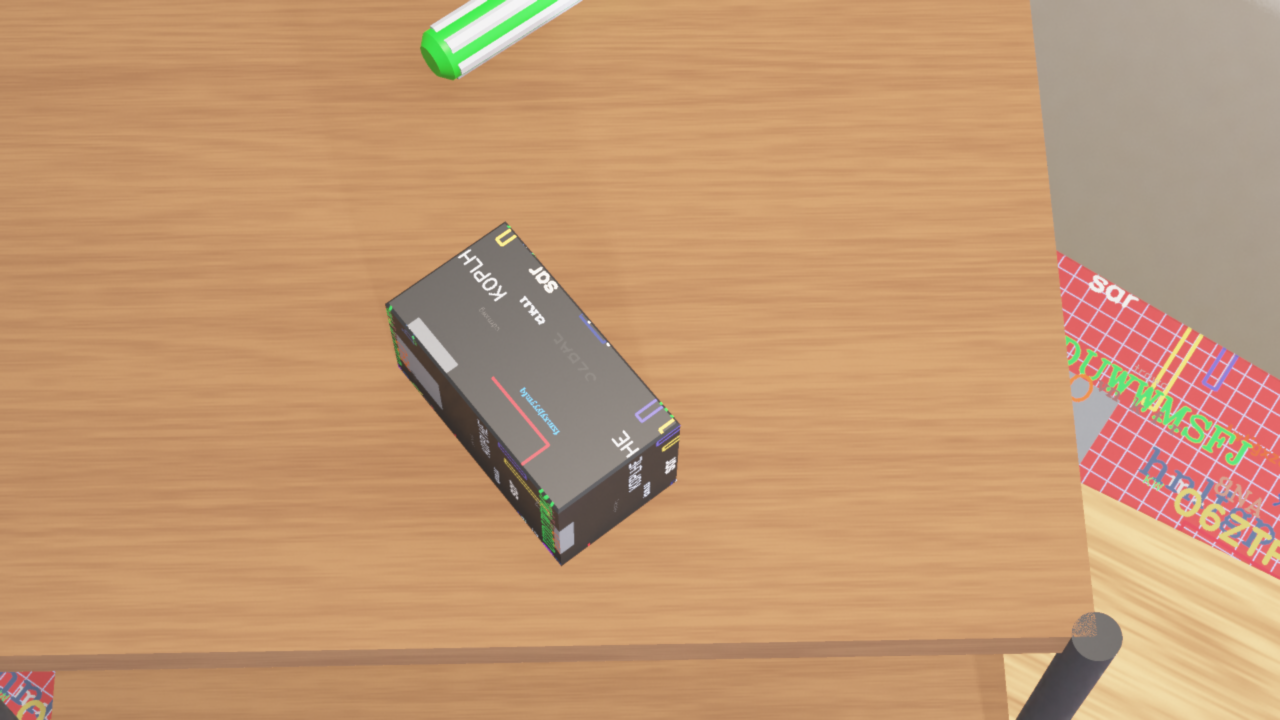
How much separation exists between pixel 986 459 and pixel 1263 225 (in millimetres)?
875

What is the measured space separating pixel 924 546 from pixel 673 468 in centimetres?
7.3

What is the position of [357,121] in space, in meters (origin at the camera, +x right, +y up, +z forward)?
(-0.084, 0.071, 0.684)

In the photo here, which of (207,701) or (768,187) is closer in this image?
(768,187)

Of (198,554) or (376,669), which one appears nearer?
(198,554)

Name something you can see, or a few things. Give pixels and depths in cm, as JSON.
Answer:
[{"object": "box", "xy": [534, 392], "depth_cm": 60.3}]

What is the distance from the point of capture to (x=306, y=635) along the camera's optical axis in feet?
2.03

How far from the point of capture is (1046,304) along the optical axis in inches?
26.08

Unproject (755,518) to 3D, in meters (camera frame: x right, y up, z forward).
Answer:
(0.032, -0.044, 0.635)

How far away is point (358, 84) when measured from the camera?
0.69 meters

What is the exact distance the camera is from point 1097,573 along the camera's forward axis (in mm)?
945

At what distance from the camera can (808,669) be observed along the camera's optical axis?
0.77 metres

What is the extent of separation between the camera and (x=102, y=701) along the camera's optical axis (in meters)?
0.76

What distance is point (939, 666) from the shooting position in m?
0.77

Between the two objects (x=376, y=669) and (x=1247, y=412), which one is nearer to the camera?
(x=376, y=669)

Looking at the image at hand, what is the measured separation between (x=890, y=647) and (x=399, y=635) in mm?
133

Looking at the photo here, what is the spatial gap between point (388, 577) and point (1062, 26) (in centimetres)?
89.3

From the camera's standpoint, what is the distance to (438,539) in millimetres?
632
